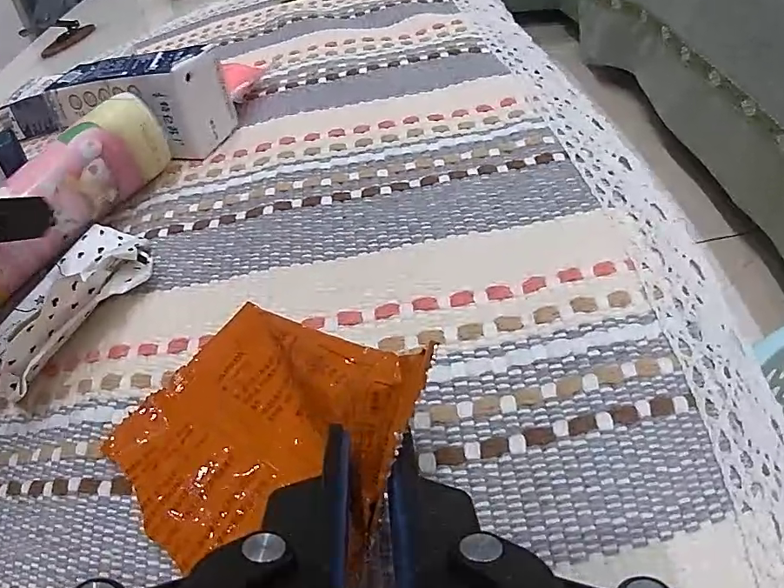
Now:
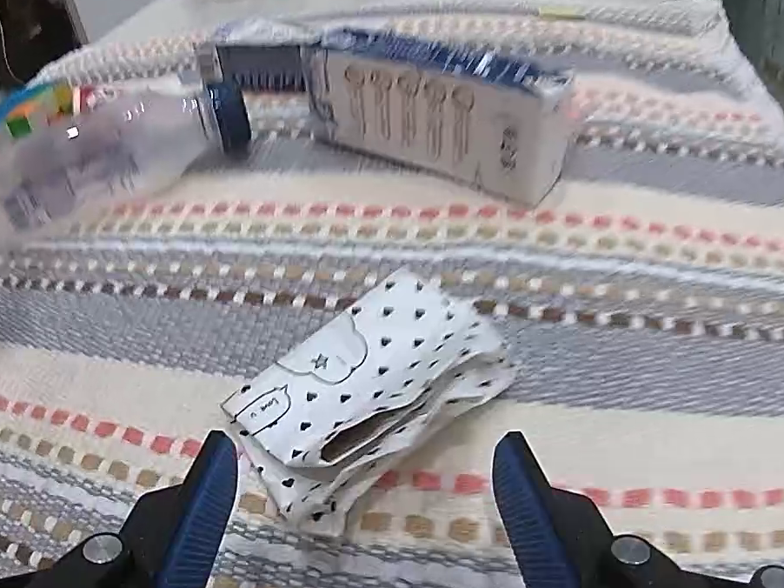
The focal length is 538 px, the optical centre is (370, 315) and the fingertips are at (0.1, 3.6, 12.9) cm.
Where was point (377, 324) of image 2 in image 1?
[73, 266]
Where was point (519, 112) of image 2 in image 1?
[163, 89]
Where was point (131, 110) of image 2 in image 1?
out of view
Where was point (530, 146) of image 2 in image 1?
[179, 113]
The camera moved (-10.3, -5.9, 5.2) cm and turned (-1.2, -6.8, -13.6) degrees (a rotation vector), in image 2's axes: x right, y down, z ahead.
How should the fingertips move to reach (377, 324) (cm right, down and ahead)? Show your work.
In image 1: (73, 266)
Lens distortion: too large to triangulate
Estimated depth ≈ 18.1 cm
Right of the camera = (x - centre x) * depth / focal length = (377 - 370) * 18.1 / 538 = 0.2 cm
Down from the camera = (y - centre y) * depth / focal length = (324 - 315) * 18.1 / 538 = 0.3 cm
From the fingertips = (right, down, depth) - fingertips = (0.2, 0.3, 18.1) - (0.1, 3.6, 12.9) = (0.1, -3.3, 5.2) cm
Between the fingers? no
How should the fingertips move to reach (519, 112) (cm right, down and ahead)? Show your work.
In image 1: (163, 89)
Lens distortion: too large to triangulate
Estimated depth ≈ 20.0 cm
Right of the camera ≈ 6.0 cm
Down from the camera ≈ -8.2 cm
From the fingertips = (right, down, depth) - fingertips = (6.0, -8.2, 20.0) - (0.1, 3.6, 12.9) = (5.9, -11.8, 7.1) cm
Between the fingers? no
